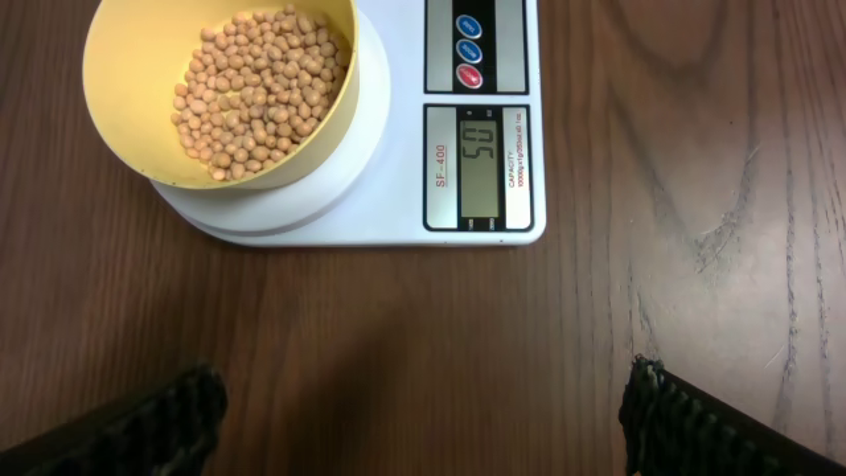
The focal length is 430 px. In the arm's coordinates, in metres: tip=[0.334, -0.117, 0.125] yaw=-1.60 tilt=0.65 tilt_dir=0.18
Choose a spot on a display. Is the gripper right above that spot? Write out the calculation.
Display: pixel (480, 150)
Spot straight below the gripper: (461, 349)
Error right in the picture ≈ 0.011 m
Error up in the picture ≈ 0.100 m
Picture right, in the arm's axes = (cos(yaw), sin(yaw)) = (cos(-1.60), sin(-1.60)) = (-0.029, -1.000)
Picture up, in the arm's axes = (-sin(yaw), cos(yaw)) = (1.000, -0.029)
Move = error right × picture right + error up × picture up = 0.011 × (-0.029, -1.000) + 0.100 × (1.000, -0.029) = (0.100, -0.014) m
New position = tip + move = (0.334, -0.117) + (0.100, -0.014) = (0.434, -0.131) m
Length of the move = √(0.100² + (-0.014)²) = 0.101 m
Lined up (within 0.02 m)? 0.101 ≥ 0.02, so no
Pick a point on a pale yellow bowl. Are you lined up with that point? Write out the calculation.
Pale yellow bowl: pixel (142, 41)
Spot straight below the gripper: (461, 349)
Error right in the picture ≈ -0.141 m
Error up in the picture ≈ 0.139 m
Picture right, in the arm's axes = (cos(yaw), sin(yaw)) = (cos(-1.60), sin(-1.60)) = (-0.029, -1.000)
Picture up, in the arm's axes = (-sin(yaw), cos(yaw)) = (1.000, -0.029)
Move = error right × picture right + error up × picture up = -0.141 × (-0.029, -1.000) + 0.139 × (1.000, -0.029) = (0.143, 0.137) m
New position = tip + move = (0.334, -0.117) + (0.143, 0.137) = (0.477, 0.020) m
Length of the move = √(0.143² + 0.137²) = 0.198 m
Lined up (within 0.02 m)? 0.198 ≥ 0.02, so no
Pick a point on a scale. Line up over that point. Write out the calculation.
Scale: pixel (430, 176)
Spot straight below the gripper: (461, 349)
Error right in the picture ≈ -0.015 m
Error up in the picture ≈ 0.086 m
Picture right, in the arm's axes = (cos(yaw), sin(yaw)) = (cos(-1.60), sin(-1.60)) = (-0.029, -1.000)
Picture up, in the arm's axes = (-sin(yaw), cos(yaw)) = (1.000, -0.029)
Move = error right × picture right + error up × picture up = -0.015 × (-0.029, -1.000) + 0.086 × (1.000, -0.029) = (0.086, 0.013) m
New position = tip + move = (0.334, -0.117) + (0.086, 0.013) = (0.420, -0.104) m
Length of the move = √(0.086² + 0.013²) = 0.087 m
Lined up to begin with (within 0.02 m)? 0.087 ≥ 0.02, so no
